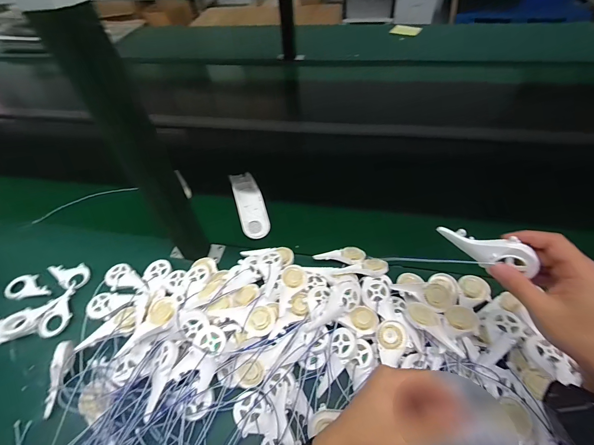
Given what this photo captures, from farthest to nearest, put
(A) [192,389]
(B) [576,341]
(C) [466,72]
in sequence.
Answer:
1. (C) [466,72]
2. (A) [192,389]
3. (B) [576,341]

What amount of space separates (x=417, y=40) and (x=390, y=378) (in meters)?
1.37

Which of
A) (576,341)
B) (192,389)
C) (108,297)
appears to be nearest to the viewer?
(576,341)

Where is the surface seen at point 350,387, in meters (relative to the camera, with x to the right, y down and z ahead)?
(0.073, 0.225, 0.402)

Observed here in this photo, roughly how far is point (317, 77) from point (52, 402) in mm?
1310

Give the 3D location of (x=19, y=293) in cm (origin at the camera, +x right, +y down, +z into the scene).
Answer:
(-50.6, 13.0, 53.9)

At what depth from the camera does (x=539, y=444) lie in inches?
13.35

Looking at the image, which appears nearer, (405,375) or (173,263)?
(405,375)

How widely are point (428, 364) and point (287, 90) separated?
132.5 centimetres

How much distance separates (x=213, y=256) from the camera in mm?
561

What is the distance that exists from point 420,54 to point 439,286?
1138 millimetres

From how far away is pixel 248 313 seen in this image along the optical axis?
436 mm

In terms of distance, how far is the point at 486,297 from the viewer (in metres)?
0.46

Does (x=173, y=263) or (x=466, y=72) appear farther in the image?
(x=466, y=72)

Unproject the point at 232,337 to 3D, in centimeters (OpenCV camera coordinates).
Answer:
(-9.5, 17.0, 43.5)

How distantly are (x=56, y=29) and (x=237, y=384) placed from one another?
442 millimetres

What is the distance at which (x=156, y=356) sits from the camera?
0.42 metres

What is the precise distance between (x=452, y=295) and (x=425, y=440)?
0.25m

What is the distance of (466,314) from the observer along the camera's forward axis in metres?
0.43

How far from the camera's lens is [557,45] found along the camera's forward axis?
0.92 meters

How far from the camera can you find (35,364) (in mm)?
458

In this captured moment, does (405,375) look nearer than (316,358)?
Yes

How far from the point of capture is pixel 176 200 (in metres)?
0.46
